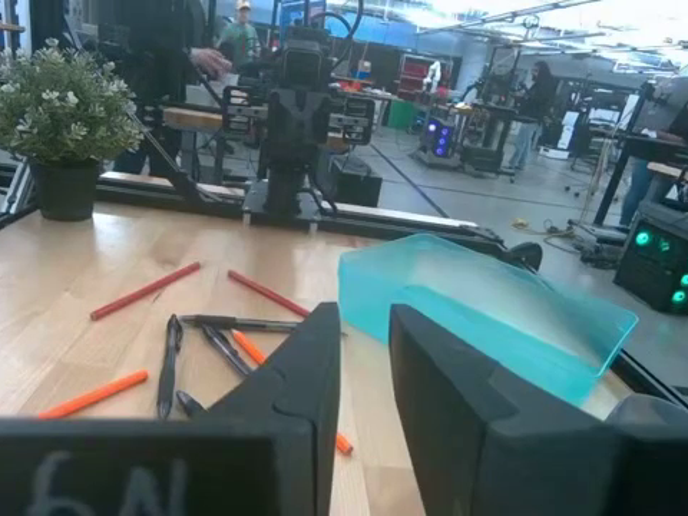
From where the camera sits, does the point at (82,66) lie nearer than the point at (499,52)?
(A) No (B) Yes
(B)
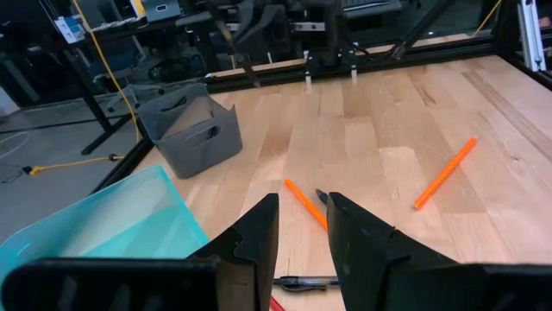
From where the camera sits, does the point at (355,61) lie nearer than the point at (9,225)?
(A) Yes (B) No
(A)
